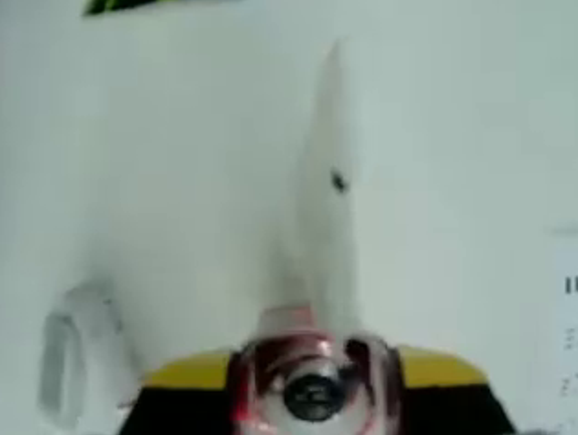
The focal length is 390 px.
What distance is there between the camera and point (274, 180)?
26.1 cm

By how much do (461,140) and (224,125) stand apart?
17.3 cm

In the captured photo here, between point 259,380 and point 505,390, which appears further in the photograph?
point 505,390

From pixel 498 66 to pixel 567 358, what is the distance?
9.65 inches

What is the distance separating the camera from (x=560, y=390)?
22.7cm

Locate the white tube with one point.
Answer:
[325,177]

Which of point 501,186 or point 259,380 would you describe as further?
point 501,186

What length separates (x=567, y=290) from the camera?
9.31 inches

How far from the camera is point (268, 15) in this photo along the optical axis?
27.5cm

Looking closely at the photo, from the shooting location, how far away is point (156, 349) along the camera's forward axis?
254 millimetres

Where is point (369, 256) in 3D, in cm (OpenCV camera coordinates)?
(5.3, 2.6, 25.1)

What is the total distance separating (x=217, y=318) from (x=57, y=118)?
21.3cm

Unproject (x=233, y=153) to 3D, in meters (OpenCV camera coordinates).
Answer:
(-0.039, -0.045, 0.265)

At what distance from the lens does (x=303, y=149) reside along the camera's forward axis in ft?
0.86

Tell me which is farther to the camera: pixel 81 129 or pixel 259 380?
pixel 81 129

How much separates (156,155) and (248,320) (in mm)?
134

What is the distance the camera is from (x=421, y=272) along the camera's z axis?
24.8 cm

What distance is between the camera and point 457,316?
0.794 feet
